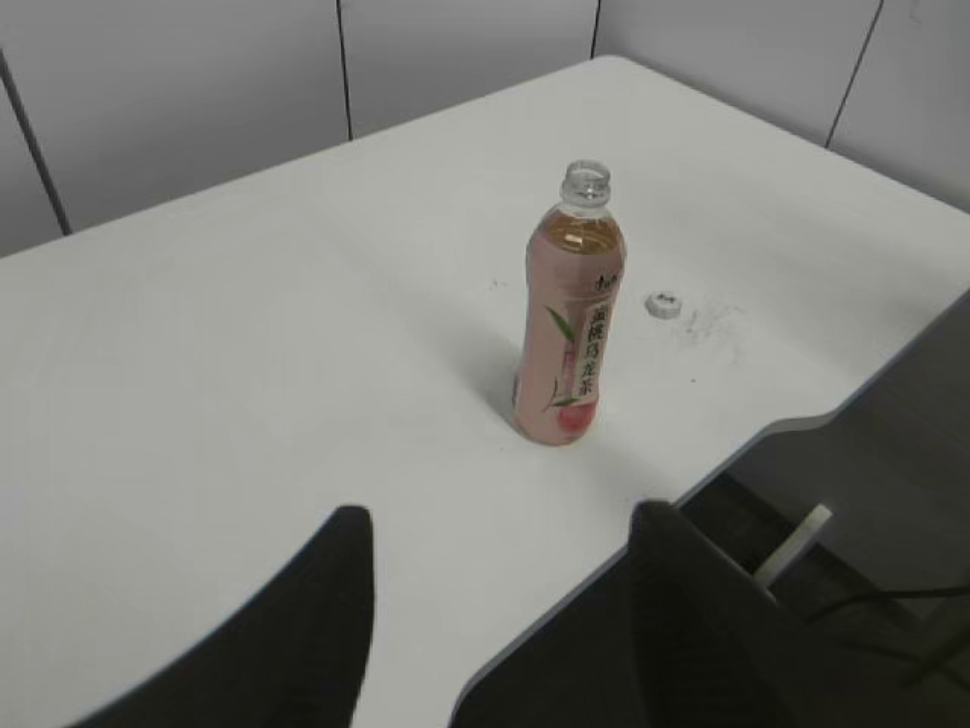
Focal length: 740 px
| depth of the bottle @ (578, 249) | 45 cm |
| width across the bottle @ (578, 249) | 5 cm |
